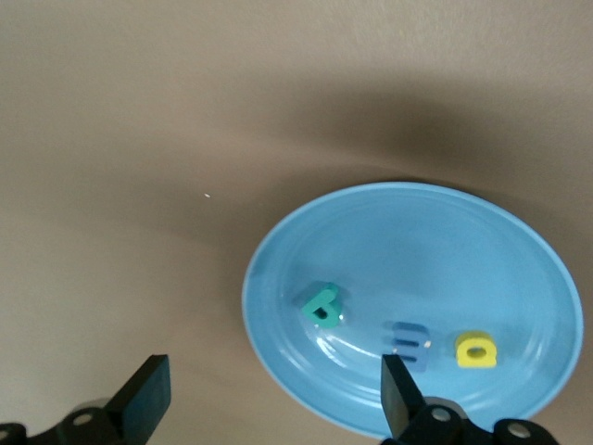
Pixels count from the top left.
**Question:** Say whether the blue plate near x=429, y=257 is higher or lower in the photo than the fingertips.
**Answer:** Higher.

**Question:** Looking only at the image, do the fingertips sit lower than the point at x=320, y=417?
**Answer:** No.

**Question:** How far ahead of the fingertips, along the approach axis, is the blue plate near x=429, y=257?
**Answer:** Around 5.4 centimeters.

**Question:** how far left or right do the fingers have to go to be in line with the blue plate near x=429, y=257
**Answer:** 8.8 centimeters right.

